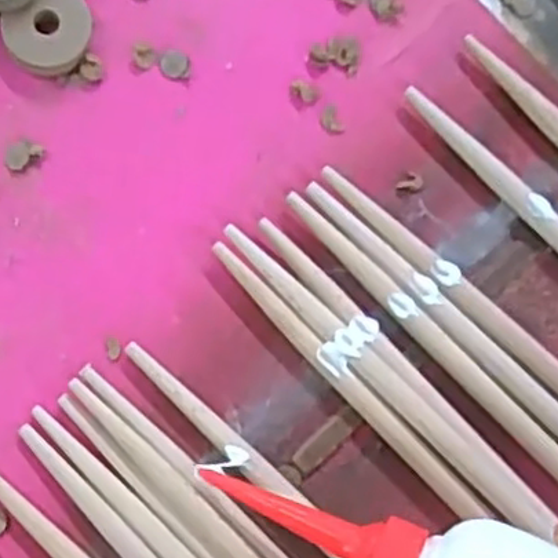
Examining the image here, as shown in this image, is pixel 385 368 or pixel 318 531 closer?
pixel 318 531

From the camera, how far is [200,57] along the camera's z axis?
0.36m

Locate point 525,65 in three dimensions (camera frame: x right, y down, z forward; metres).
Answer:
(0.101, -0.087, 0.395)

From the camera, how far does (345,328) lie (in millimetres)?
342

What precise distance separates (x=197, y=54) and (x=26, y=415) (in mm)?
161

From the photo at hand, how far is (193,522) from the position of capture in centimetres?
31.4

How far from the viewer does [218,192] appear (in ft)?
1.17

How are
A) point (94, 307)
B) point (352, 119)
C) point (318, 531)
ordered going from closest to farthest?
1. point (318, 531)
2. point (94, 307)
3. point (352, 119)

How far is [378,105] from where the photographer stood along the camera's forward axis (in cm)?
37.9

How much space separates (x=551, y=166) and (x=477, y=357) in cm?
9.1

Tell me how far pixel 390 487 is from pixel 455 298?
7.9 cm

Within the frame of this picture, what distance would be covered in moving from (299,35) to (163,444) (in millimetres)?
177

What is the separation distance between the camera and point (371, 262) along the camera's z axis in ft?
1.16

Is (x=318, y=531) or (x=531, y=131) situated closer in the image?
(x=318, y=531)

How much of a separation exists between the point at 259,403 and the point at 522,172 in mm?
149

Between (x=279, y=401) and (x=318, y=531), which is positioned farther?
(x=279, y=401)

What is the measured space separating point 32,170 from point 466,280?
17.7cm

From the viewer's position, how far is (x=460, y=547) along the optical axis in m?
0.28

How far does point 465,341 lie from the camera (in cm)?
35.7

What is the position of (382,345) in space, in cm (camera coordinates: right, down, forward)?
(3.9, 2.7, 34.5)

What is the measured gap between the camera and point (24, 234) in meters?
0.33

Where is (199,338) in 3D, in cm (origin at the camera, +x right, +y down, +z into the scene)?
(-3.2, 2.4, 34.3)

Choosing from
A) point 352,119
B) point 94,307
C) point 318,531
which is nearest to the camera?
point 318,531
